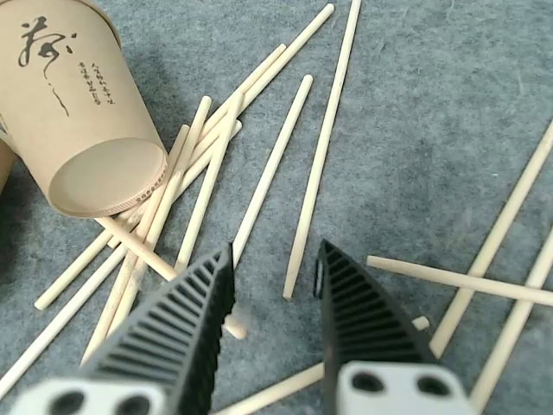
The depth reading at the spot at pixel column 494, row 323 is 16.6 centimeters.
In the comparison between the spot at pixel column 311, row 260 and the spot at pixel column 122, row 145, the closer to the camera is the spot at pixel column 122, row 145.
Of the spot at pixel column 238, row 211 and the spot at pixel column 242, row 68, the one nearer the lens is the spot at pixel column 238, row 211.
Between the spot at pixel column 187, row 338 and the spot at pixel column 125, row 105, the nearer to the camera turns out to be the spot at pixel column 187, row 338.
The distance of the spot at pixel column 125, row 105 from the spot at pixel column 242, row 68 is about 9.0 centimeters.
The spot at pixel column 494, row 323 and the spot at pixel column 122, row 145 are 17.2 centimeters apart.
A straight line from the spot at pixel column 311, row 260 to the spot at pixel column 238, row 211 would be 4.5 centimeters long.
